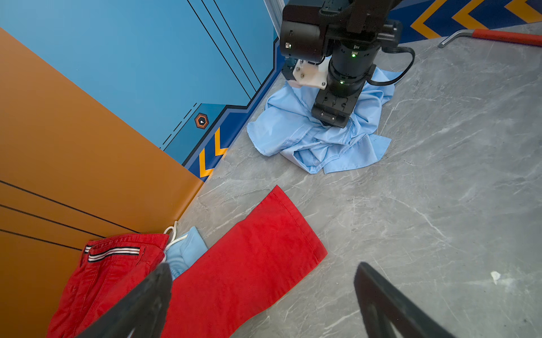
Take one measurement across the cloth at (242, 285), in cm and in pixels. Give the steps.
True size ≈ 15.0 cm
Edges: (208, 249), (264, 309)
Size in pixels = √((264 − 208)² + (309 − 249)²) = 82 px
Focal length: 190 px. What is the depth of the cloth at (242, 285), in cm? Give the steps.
Depth = focal length × true size / size in pixels = 190 × 15.0 / 82 = 34.8 cm
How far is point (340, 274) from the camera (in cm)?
29.7
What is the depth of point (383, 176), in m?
0.345
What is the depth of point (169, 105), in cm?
50.8
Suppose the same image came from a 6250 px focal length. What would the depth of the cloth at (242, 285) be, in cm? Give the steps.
Depth = focal length × true size / size in pixels = 6250 × 15.0 / 82 = 1143.3 cm
